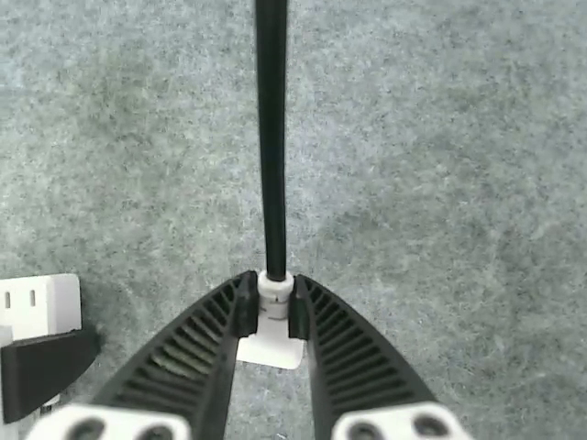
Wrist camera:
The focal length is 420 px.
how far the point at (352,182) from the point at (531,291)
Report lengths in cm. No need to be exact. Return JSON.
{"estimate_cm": 9}
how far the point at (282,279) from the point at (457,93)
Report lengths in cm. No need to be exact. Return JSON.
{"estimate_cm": 13}
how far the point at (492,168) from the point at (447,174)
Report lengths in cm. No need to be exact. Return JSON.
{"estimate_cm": 2}
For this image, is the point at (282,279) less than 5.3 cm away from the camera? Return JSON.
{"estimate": false}
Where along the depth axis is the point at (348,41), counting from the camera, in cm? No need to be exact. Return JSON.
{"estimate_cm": 21}
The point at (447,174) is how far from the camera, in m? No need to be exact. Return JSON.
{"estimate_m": 0.19}
